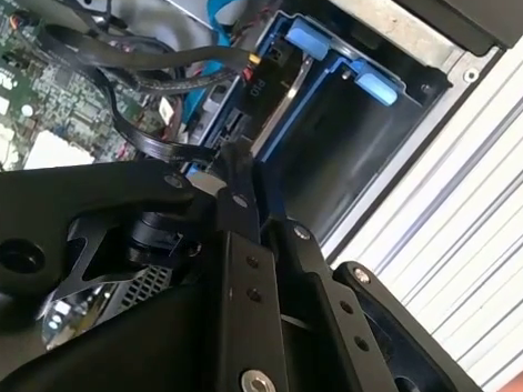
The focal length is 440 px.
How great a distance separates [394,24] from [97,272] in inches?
4.94

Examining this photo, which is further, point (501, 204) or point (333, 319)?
point (501, 204)

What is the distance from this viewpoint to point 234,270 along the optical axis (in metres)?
0.09

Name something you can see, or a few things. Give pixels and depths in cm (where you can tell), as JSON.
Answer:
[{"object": "flat black disk wire", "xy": [155, 149]}, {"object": "red-marked plug", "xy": [248, 74], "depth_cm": 17.5}]

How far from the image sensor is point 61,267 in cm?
7.2

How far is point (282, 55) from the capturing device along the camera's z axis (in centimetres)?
17.5

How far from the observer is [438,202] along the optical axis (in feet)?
1.15

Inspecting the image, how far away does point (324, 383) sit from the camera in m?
0.08

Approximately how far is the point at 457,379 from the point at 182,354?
0.195 ft

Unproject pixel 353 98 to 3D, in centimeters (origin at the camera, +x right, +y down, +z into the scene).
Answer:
(5.5, -5.9, 27.0)

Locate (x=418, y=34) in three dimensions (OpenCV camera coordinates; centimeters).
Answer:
(5.4, -5.6, 15.4)

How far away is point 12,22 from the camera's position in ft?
0.92

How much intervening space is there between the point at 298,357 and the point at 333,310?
1.3 cm

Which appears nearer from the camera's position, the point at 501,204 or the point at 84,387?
the point at 84,387

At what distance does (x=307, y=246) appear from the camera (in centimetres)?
12.1

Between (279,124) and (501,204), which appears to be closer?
(279,124)

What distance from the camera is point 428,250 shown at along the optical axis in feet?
1.20

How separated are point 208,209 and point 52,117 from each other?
257 millimetres
